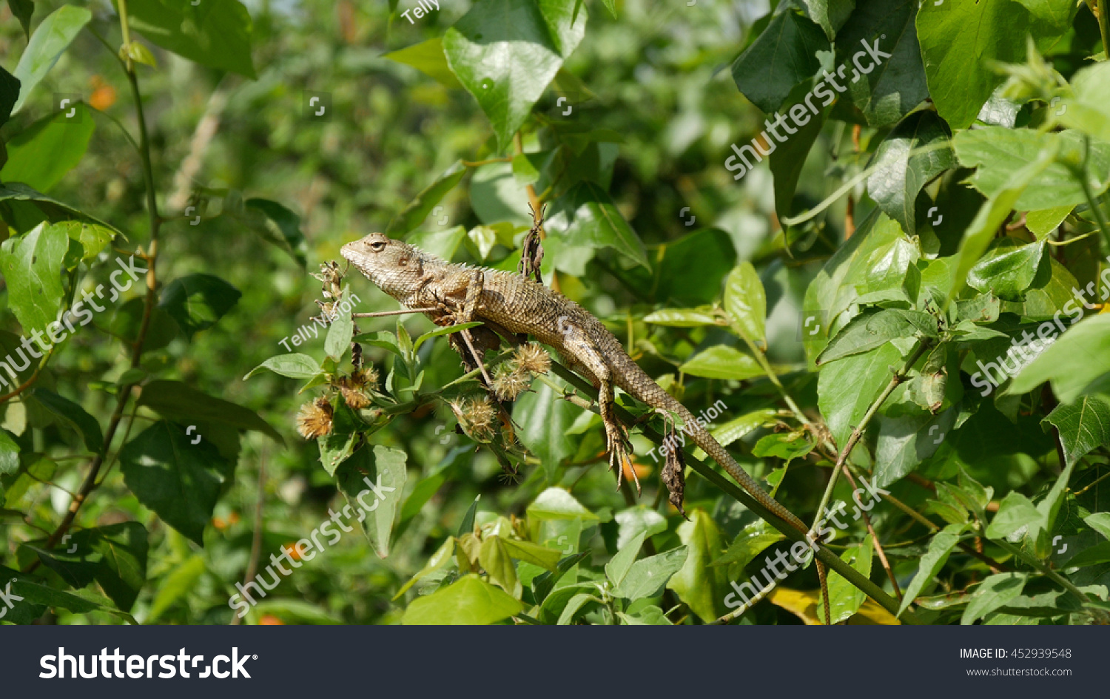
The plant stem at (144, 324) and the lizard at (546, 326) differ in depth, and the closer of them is the lizard.
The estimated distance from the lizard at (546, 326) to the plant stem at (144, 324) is 10.3 inches.
